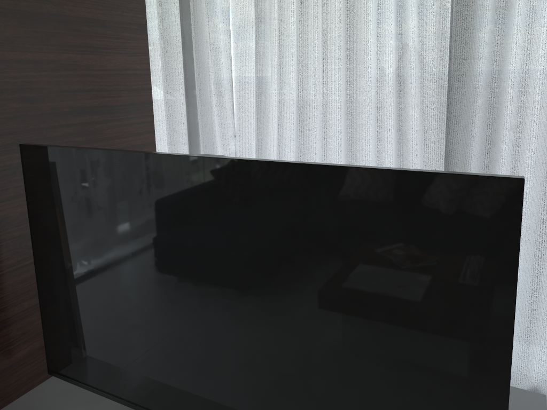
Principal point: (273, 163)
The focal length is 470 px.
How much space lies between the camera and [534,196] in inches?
75.9

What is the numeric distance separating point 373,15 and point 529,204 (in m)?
1.06

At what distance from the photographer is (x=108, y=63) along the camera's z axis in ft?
5.51

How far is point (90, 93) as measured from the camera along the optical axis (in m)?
1.61

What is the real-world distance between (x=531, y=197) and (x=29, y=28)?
1.95 meters

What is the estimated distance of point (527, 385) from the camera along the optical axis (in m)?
2.06

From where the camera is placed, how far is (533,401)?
1374mm

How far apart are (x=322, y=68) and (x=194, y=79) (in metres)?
0.79

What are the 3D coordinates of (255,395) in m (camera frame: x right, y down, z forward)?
(-0.04, 0.52, 1.06)

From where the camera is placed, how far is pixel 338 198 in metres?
0.88

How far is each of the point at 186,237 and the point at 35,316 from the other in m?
0.75

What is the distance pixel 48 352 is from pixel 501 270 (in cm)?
128

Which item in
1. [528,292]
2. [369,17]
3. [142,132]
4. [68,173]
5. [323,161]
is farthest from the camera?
[323,161]

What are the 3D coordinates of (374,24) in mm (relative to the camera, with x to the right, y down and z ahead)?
(457, -630, 2142)

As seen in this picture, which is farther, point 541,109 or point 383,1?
point 383,1

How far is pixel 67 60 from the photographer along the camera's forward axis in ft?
5.01

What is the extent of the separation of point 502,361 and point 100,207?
94cm

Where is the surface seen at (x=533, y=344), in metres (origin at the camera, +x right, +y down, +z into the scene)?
(1.11, 0.77, 2.01)

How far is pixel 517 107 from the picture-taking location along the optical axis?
188 cm

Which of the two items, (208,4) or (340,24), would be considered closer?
(340,24)

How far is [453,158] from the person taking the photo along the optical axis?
203cm

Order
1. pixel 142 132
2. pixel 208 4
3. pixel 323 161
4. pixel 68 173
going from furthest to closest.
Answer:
pixel 208 4 > pixel 323 161 > pixel 142 132 > pixel 68 173

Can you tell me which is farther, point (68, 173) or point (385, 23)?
point (385, 23)
